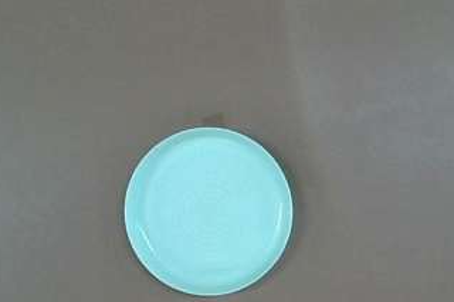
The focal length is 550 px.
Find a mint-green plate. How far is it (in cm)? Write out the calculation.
Pixel: (207, 203)
Edges: (209, 128), (209, 295)
Apparent span = 295 − 128 = 167 px
Physical span ≈ 18.7 cm
Distance = focal length × physical span ÷ apparent span = 550 × 18.7 ÷ 167 = 61.6 cm
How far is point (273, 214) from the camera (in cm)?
61.8
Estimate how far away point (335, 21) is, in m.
0.611
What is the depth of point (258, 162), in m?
0.615
